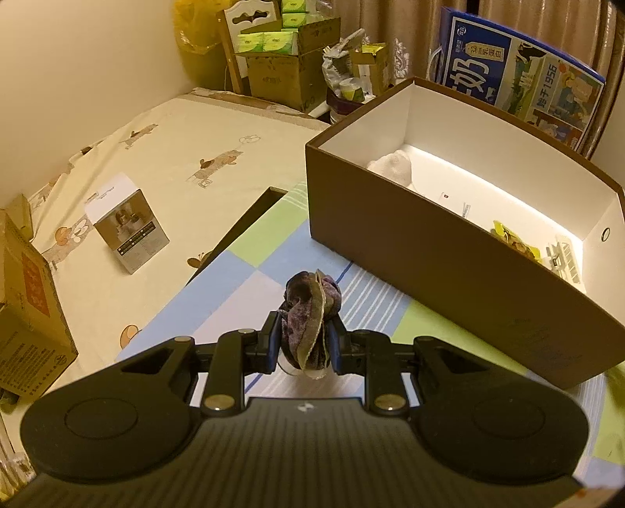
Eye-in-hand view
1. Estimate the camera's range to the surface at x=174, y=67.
118.4 cm
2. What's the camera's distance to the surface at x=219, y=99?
120.5 cm
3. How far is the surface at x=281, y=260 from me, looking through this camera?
29.9 cm
